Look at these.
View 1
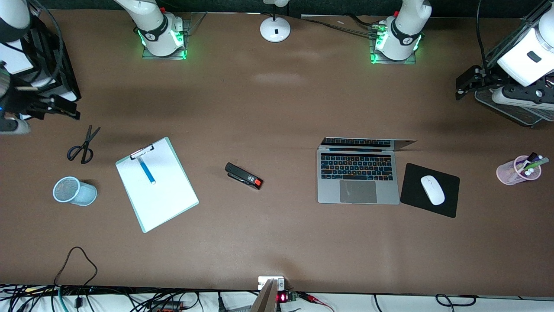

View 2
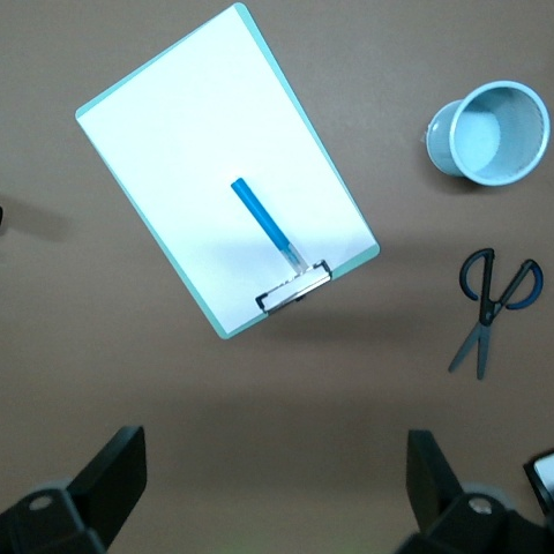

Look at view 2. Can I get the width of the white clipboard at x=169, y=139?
22.0 centimetres
